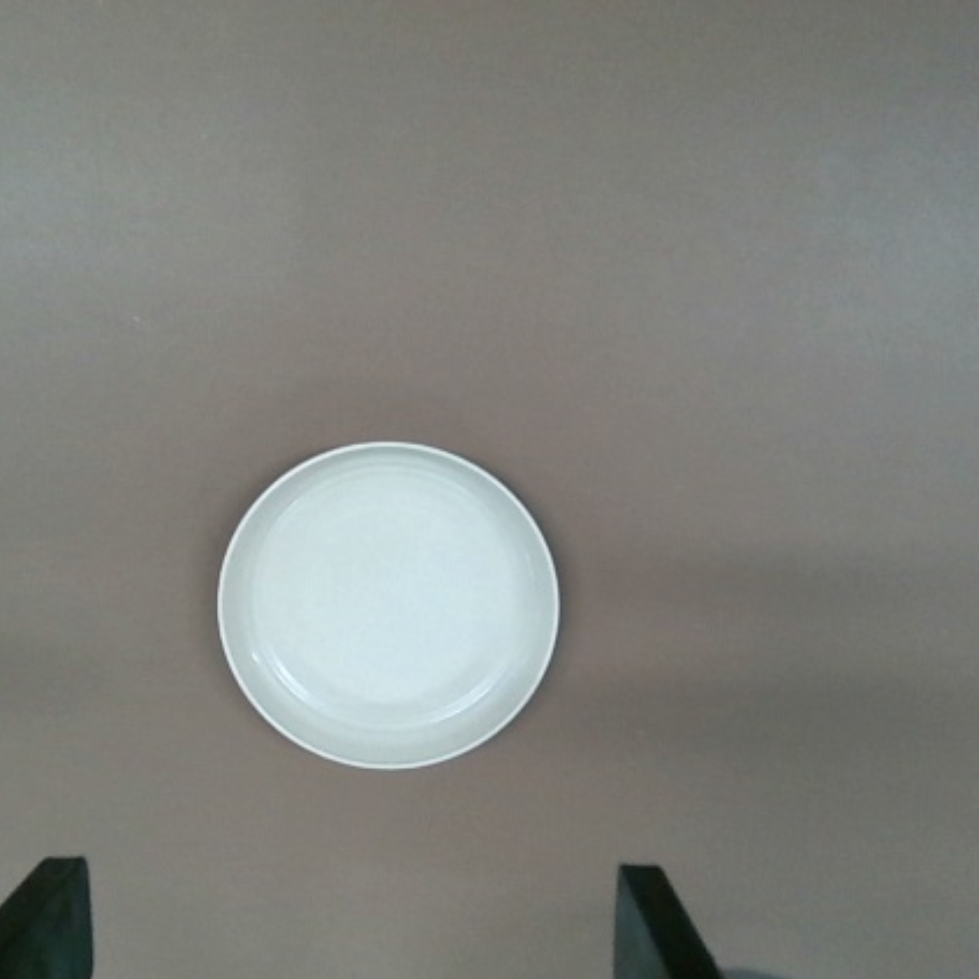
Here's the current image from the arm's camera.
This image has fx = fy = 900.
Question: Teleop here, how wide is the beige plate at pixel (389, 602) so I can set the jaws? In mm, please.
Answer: 199

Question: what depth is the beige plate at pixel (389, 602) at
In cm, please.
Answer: 54.0

